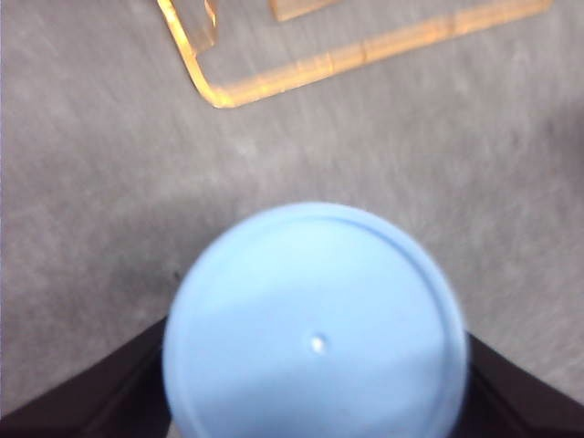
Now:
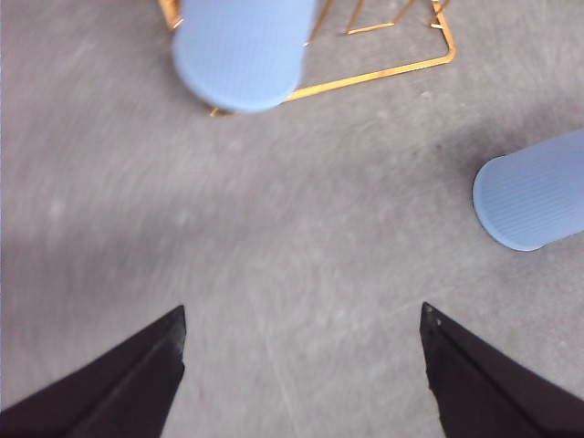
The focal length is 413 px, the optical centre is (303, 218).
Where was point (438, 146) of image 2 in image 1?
[549, 127]
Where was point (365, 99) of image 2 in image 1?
[433, 69]
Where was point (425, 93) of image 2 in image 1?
[519, 55]
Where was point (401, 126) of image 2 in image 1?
[490, 103]
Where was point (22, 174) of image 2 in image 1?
out of view
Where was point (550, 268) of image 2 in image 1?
out of view
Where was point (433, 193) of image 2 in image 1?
[552, 199]
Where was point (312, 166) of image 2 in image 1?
[364, 172]
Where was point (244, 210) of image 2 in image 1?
hidden
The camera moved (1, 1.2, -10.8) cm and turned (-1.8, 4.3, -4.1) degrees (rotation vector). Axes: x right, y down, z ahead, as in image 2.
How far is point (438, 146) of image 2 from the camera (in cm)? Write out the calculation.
Same point in image 1: (549, 127)
Lens distortion: small
Corrected for the turn = (549, 127) rotated by (1.8, -4.3, 4.1) degrees = (516, 134)
Disparity in x = 516 - 438 = 78 px
Pixels from centre = 516 - 303 = 213 px
Depth = (focal length × move right - pixels from centre × move ahead) / disparity = (413 × 1 - 213 × (-10.8)) / 78 = (413 - (-2300.4)) / 78 = 2713.4 / 78 = 34.8 cm
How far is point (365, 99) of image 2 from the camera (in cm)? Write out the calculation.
Same point in image 1: (433, 69)
Lens distortion: small
Corrected for the turn = (433, 69) rotated by (1.8, -4.3, 4.1) degrees = (412, 66)
Disparity in x = 412 - 365 = 47 px
Pixels from centre = 412 - 303 = 109 px
Depth = (focal length × move right - pixels from centre × move ahead) / disparity = (413 × 1 - 109 × (-10.8)) / 47 = (413 - (-1177.2)) / 47 = 1590.2 / 47 = 33.8 cm
